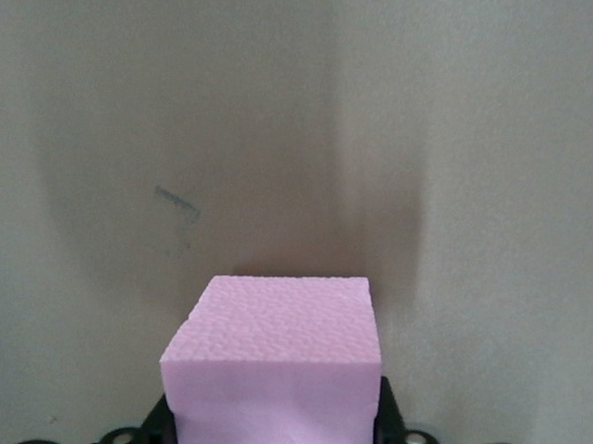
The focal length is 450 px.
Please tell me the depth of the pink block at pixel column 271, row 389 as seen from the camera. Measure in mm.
About 117 millimeters
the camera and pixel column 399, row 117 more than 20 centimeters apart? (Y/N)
N
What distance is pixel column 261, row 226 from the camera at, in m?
About 0.174 meters
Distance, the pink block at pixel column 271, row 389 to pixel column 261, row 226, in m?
About 0.072 meters
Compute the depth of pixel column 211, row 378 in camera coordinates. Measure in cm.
About 11.7 centimeters
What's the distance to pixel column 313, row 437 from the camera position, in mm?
About 120 millimeters
